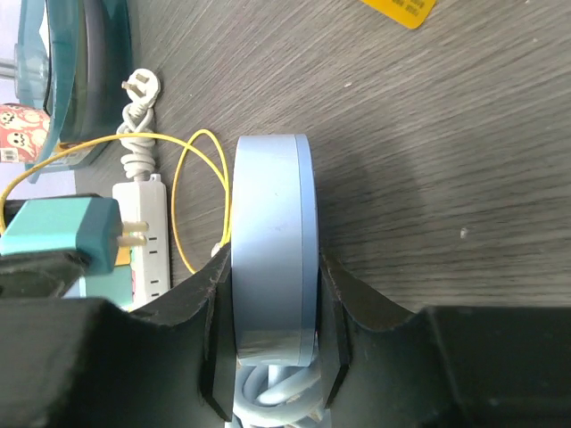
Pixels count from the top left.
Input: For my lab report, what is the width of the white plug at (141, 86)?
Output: about 1.3 in
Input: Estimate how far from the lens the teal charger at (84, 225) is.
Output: about 6.6 in
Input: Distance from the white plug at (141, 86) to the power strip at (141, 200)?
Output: about 4.4 in
